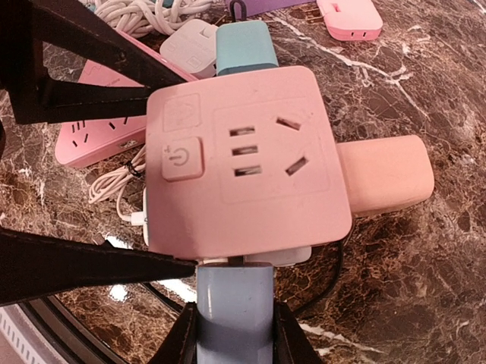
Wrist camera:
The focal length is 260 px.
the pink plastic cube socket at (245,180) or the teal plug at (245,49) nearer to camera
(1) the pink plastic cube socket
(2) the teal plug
(1)
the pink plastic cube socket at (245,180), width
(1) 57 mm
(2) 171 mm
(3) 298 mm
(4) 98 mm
(1)
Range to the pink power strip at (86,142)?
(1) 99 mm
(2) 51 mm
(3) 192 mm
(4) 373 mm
(3)
